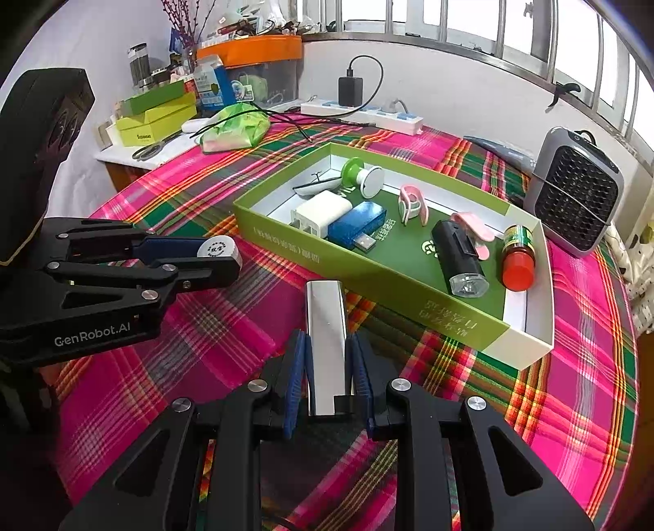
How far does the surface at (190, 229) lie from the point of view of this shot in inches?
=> 8.4 inches.
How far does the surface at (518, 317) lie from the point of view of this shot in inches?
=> 5.7 inches.
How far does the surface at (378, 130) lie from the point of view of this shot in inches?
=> 15.3 inches.
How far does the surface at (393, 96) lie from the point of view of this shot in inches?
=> 20.1 inches.
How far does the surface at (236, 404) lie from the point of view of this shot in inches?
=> 2.6 inches.
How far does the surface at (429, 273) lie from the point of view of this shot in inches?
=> 6.8 inches.
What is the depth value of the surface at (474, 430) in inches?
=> 2.0 inches.
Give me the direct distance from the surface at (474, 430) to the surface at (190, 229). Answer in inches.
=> 9.9 inches.
